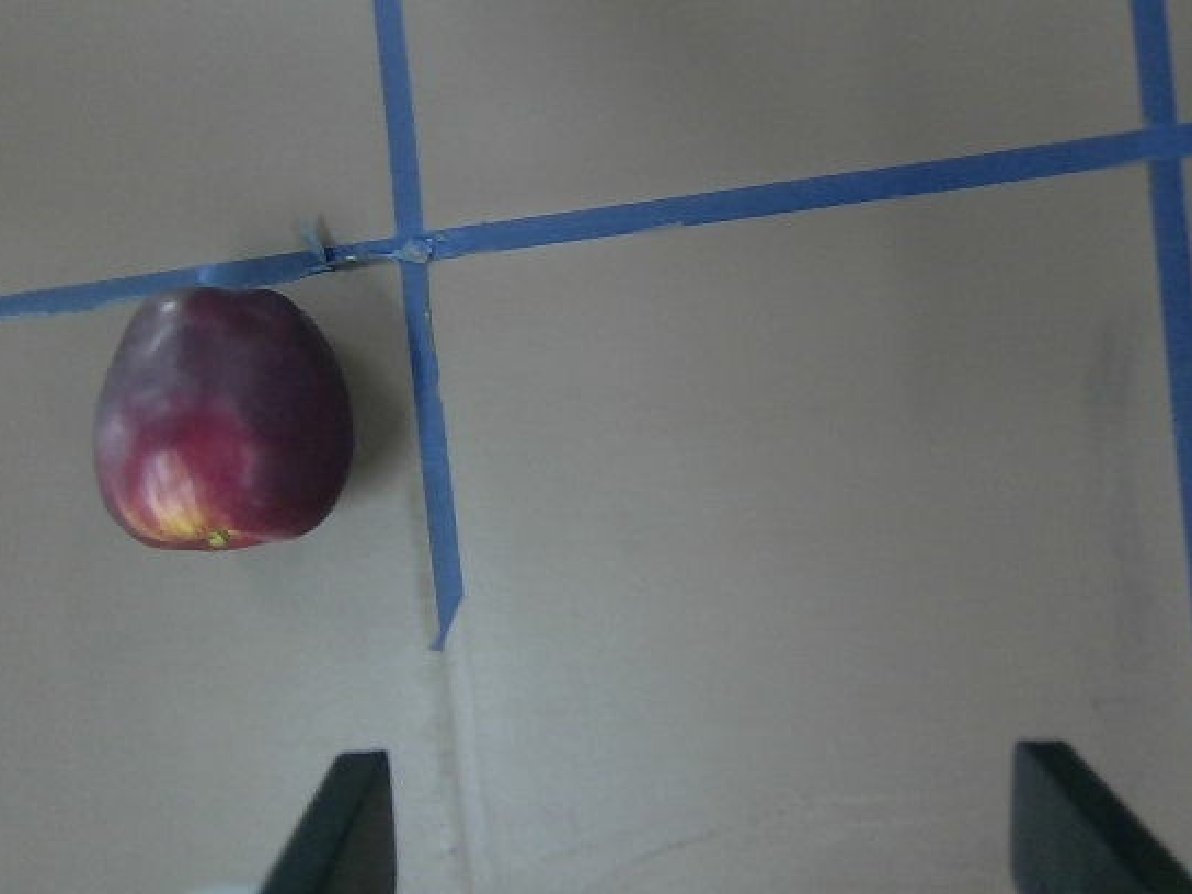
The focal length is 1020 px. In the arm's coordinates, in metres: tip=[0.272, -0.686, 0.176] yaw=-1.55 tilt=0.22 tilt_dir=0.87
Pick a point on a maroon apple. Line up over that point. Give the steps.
Maroon apple: pixel (224, 415)
Spot straight below the gripper: (751, 595)
Gap right in the image ~ -0.150 m
Gap up in the image ~ 0.062 m
Image right, in the arm's axes = (cos(yaw), sin(yaw)) = (cos(-1.55), sin(-1.55)) = (0.021, -1.000)
Image up, in the arm's axes = (-sin(yaw), cos(yaw)) = (1.000, 0.021)
Move = gap right * image right + gap up * image up = -0.150 * (0.021, -1.000) + 0.062 * (1.000, 0.021) = (0.059, 0.151) m
New position = tip + move = (0.272, -0.686) + (0.059, 0.151) = (0.331, -0.535) m
Length of the move = sqrt(0.059**2 + 0.151**2) = 0.162 m
Lined up already (within 0.02 m)? 0.162 >= 0.02, so no
